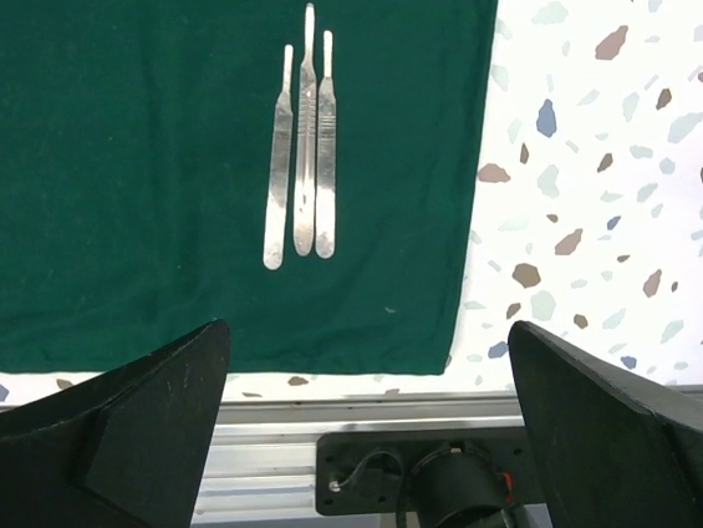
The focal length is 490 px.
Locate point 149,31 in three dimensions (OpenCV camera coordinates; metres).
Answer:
(-0.101, -0.116, 0.250)

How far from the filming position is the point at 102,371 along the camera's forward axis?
12.30 inches

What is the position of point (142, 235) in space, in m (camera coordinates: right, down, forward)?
(-0.120, -0.016, 0.286)

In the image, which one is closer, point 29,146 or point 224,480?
point 29,146

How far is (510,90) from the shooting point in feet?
0.910

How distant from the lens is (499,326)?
13.07 inches

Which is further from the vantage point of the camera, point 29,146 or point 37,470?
point 29,146

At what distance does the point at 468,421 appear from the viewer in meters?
0.357

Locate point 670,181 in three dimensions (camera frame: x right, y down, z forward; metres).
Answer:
(0.205, -0.053, 0.305)

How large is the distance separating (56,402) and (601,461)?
3.89 inches

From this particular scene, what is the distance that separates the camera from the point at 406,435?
35.3 centimetres

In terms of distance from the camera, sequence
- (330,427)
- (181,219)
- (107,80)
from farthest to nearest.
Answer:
(330,427)
(181,219)
(107,80)

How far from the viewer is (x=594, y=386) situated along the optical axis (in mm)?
91

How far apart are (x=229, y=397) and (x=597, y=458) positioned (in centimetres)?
28.2

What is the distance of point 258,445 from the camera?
34.9 centimetres

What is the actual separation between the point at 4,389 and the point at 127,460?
293 millimetres

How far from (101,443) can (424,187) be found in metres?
0.238

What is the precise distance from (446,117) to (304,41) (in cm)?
8.7

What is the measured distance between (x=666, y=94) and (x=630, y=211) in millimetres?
72

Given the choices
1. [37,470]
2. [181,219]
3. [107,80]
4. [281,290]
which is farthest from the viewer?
[281,290]

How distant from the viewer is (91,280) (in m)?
0.292

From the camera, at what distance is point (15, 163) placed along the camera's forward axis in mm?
267
